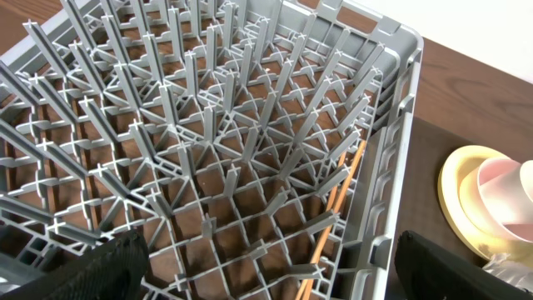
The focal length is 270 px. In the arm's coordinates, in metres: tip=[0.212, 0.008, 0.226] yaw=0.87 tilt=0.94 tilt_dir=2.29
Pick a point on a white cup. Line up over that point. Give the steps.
White cup: at (504, 187)
Spot straight below the gripper: (224, 272)
Gap right in the picture ≈ 0.338 m
Gap up in the picture ≈ 0.101 m
Picture right, in the arm's axes = (cos(yaw), sin(yaw)) = (cos(0.87), sin(0.87)) = (0.645, 0.764)
Picture up, in the arm's axes = (-sin(yaw), cos(yaw)) = (-0.764, 0.645)
Move = gap right · picture right + gap up · picture up = 0.338 · (0.645, 0.764) + 0.101 · (-0.764, 0.645) = (0.141, 0.323) m
New position = tip + move = (0.212, 0.008) + (0.141, 0.323) = (0.353, 0.331) m
Distance to move = √(0.141² + 0.323²) = 0.352 m
Already lined up (within 0.02 m)? 0.352 ≥ 0.02, so no
